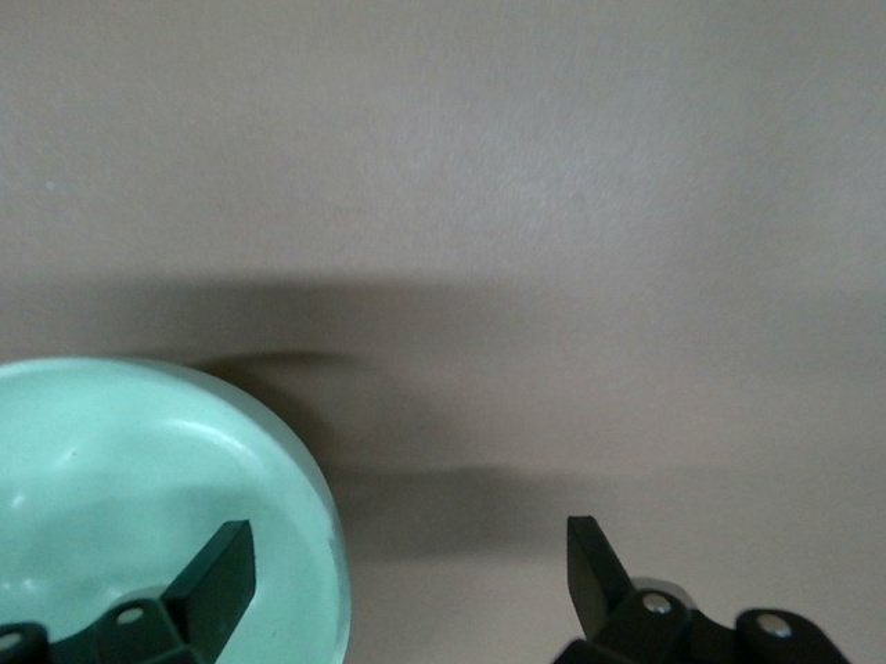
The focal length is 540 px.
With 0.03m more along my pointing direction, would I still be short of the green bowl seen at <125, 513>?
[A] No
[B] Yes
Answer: A
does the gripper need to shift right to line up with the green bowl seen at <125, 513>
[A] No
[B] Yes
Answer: A
